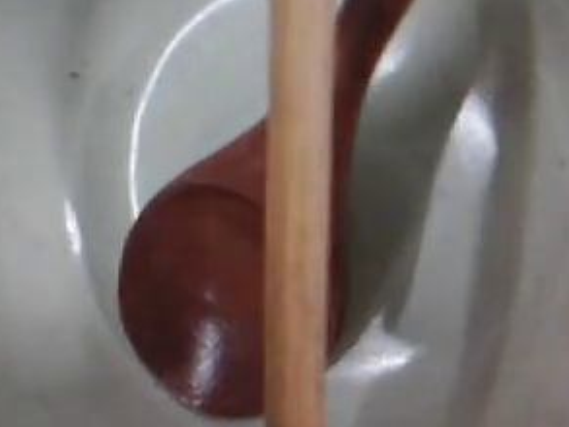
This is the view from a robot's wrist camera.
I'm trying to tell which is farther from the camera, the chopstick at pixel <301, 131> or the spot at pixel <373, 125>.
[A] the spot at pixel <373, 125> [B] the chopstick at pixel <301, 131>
A
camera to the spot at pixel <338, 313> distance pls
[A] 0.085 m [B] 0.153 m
B
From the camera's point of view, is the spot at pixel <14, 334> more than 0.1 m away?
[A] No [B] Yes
B
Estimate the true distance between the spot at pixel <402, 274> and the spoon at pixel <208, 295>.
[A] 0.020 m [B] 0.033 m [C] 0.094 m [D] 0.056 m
B
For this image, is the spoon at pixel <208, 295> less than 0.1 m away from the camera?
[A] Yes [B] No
B
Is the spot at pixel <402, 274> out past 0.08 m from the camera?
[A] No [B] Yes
B
